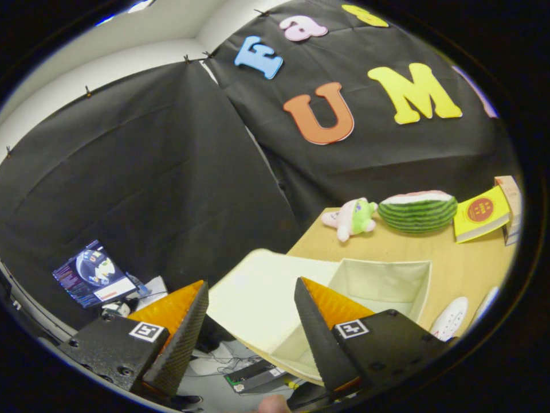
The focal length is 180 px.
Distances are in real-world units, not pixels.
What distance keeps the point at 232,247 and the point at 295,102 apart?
3.029ft

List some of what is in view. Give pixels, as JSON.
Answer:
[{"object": "yellow book", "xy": [480, 215]}, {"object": "watermelon-shaped cushion", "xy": [417, 210]}, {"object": "table", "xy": [468, 264]}, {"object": "cream fabric storage box", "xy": [416, 287]}, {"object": "small carton", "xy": [511, 198]}]

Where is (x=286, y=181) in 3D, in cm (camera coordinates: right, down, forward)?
(6.5, -16.2, 104.3)

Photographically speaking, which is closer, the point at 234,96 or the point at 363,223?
the point at 363,223

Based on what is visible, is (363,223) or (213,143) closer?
(363,223)

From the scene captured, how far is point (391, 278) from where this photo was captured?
0.299 metres

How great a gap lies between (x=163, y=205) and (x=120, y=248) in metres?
0.367

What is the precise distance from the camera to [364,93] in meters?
0.530

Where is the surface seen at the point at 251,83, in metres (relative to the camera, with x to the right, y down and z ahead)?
(-0.092, -0.743, 0.755)

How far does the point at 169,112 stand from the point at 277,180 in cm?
75.5

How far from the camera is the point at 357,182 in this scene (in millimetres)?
800

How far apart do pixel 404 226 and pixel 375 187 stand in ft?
0.981

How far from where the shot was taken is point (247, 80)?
75.2 cm

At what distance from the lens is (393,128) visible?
553 mm

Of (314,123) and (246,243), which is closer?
(314,123)

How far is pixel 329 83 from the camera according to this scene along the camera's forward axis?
0.579 meters

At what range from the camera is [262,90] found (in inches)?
29.95

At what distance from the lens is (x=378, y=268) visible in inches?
12.40
